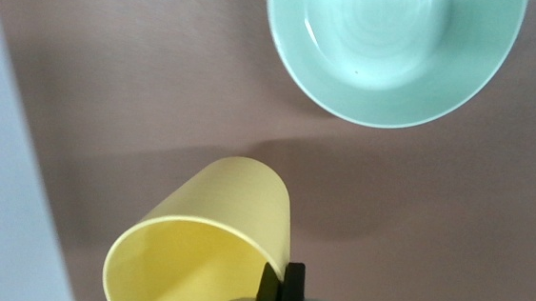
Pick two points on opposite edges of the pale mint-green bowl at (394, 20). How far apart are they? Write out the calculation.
Physical span ≈ 11.8 cm
Opposite edges: (270, 26), (519, 26)
Span in pixels = 519 − 270 = 249 px
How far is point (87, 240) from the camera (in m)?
0.27
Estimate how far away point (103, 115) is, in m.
0.23
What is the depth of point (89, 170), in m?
0.25
